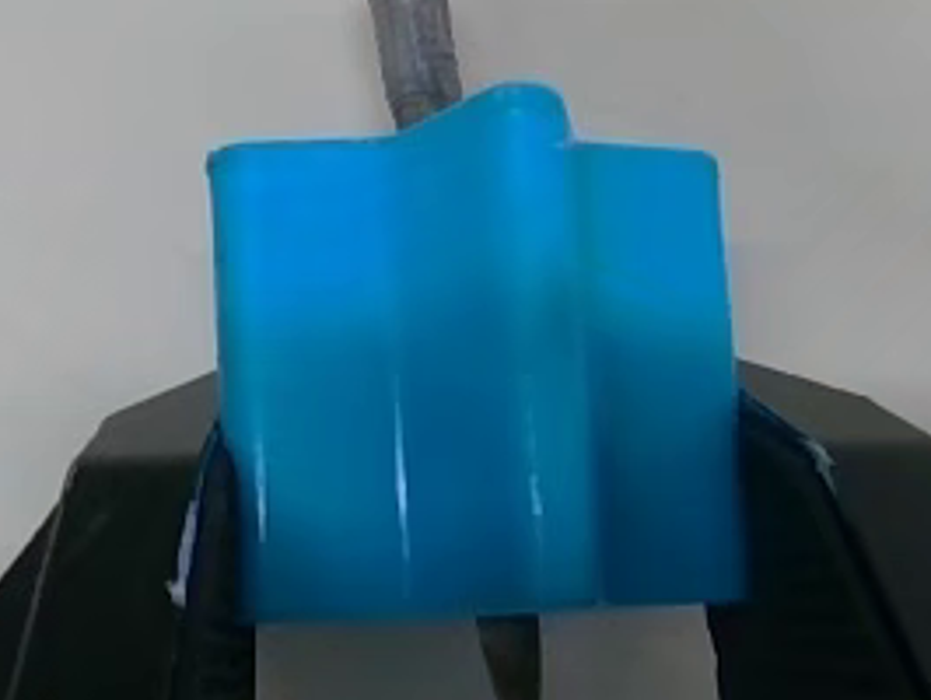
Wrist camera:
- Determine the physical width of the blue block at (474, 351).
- The real-world width of the blue block at (474, 351) is close to 3.1 cm.
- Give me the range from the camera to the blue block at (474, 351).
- The blue block at (474, 351) lies at roughly 7.7 cm from the camera.
